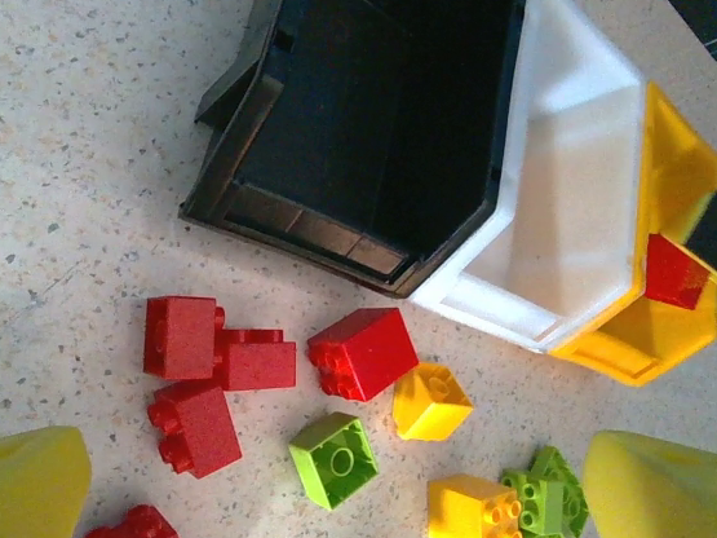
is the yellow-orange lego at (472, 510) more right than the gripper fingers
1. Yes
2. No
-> 1.
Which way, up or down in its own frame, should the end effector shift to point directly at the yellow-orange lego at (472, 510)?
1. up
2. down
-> 2.
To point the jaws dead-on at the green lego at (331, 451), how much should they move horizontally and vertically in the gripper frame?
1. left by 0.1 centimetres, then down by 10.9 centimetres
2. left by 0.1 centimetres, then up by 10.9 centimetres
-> 1.
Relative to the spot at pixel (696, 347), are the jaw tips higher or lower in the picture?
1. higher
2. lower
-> 2.
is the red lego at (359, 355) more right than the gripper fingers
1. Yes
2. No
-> 1.
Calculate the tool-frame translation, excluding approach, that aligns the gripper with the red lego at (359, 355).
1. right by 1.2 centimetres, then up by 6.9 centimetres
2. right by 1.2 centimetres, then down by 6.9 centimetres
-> 2.
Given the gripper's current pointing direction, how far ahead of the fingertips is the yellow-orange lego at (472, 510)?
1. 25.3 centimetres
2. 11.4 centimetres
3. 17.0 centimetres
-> 2.
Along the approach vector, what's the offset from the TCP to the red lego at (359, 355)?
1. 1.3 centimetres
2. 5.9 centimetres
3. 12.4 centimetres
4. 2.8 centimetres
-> 3.
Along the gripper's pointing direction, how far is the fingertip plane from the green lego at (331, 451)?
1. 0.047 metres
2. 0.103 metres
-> 2.
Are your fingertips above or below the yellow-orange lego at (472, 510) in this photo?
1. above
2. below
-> 1.
